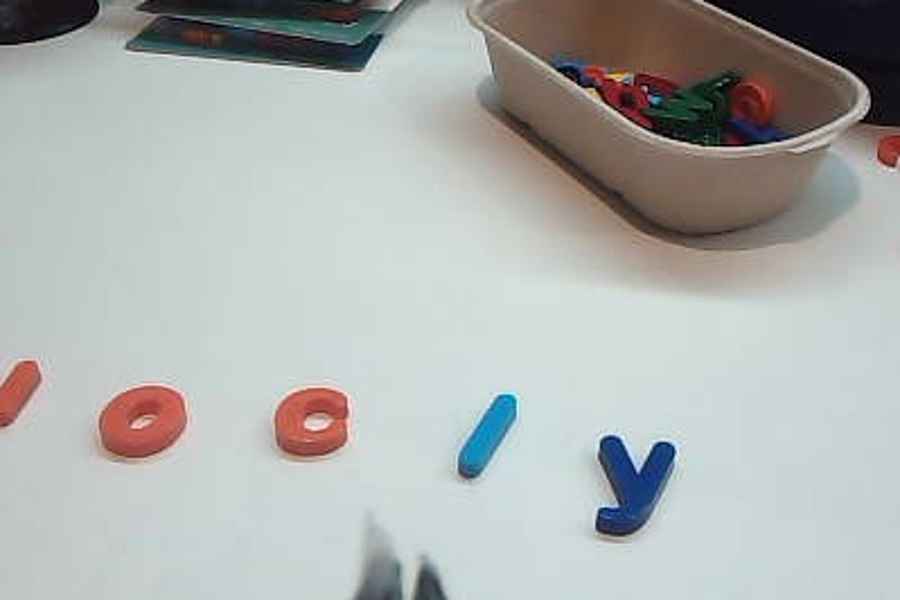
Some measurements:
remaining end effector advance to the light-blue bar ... 16.1 cm.
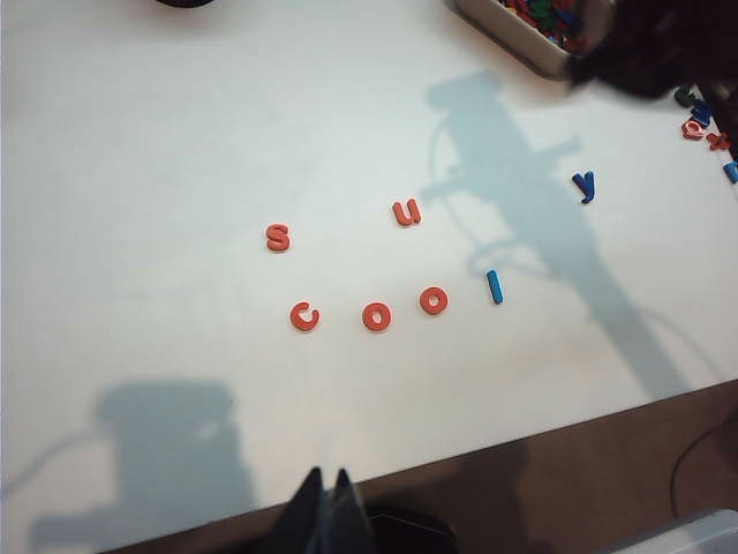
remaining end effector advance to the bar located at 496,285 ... 36.1 cm.
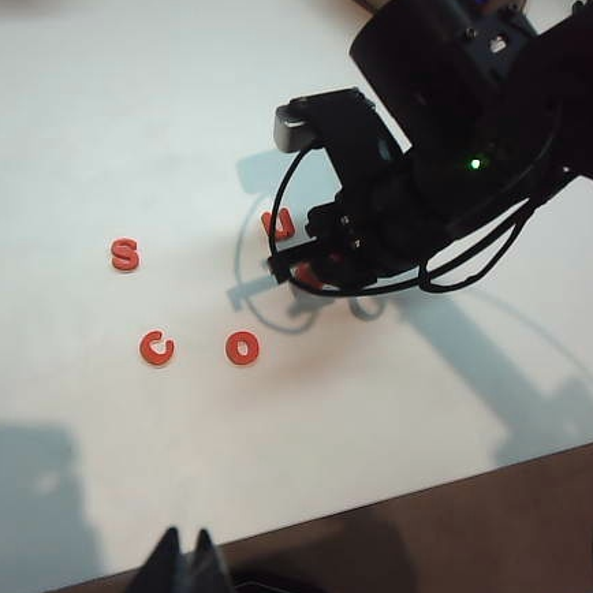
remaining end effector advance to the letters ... 30.7 cm.
